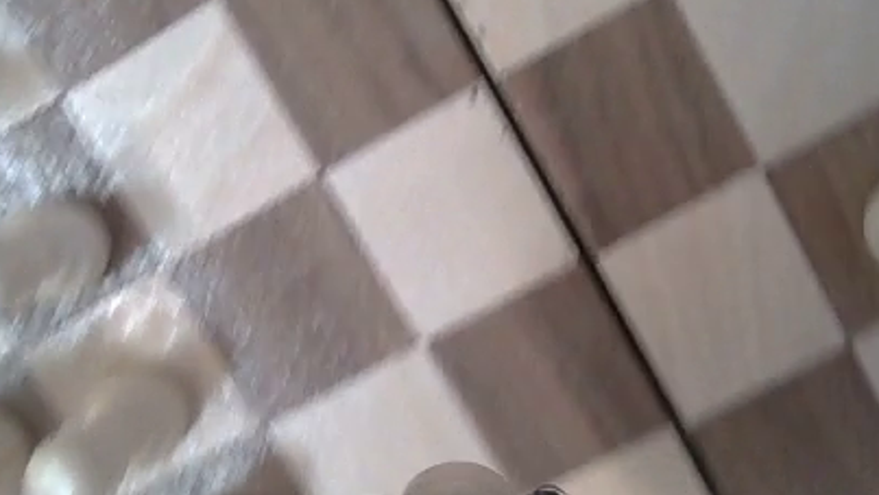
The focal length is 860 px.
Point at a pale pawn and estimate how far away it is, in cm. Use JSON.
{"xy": [46, 254], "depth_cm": 12.2}
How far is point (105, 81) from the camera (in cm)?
13.1
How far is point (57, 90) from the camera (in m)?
0.132
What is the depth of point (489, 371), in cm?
13.4
